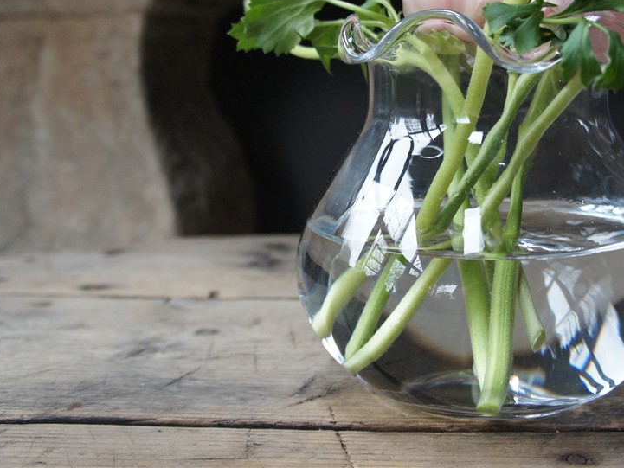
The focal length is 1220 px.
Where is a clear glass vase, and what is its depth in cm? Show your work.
Position in the image: (485, 232)
Endpoints: (398, 24), (561, 408)
Apparent size = sqrt((561 - 398)^2 + (408 - 24)^2) = 417 px
Physical size ≈ 15.3 cm
Distance from the camera = focal length * physical size / apparent size = 1220 * 15.3 / 417 = 44.8 cm
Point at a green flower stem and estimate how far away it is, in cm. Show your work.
Position in the image: (503, 310)
Endpoints: (492, 413), (520, 170)
Apparent size = sqrt((520 - 492)^2 + (413 - 170)^2) = 245 px
Physical size ≈ 8.8 cm
Distance from the camera = focal length * physical size / apparent size = 1220 * 8.8 / 245 = 43.8 cm
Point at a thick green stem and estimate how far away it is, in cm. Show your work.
Position in the image: (457, 143)
Endpoints: (421, 233), (488, 56)
Apparent size = sqrt((488 - 421)^2 + (233 - 56)^2) = 189 px
Physical size ≈ 6.8 cm
Distance from the camera = focal length * physical size / apparent size = 1220 * 6.8 / 189 = 43.9 cm
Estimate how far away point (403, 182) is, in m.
0.45
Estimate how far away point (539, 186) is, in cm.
45.1
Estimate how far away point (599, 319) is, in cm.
44.2
